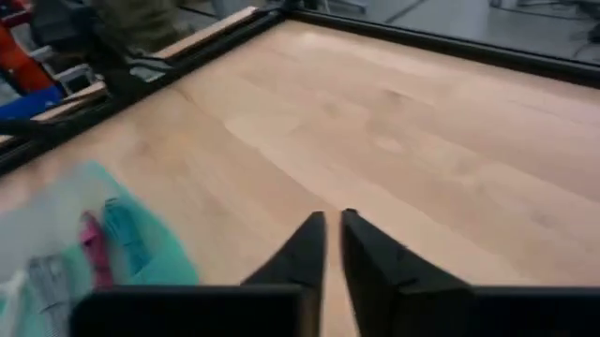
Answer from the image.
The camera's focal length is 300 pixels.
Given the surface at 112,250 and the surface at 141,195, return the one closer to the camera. the surface at 112,250
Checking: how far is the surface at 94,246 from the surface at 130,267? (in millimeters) 60 mm
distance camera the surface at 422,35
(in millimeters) 468 mm
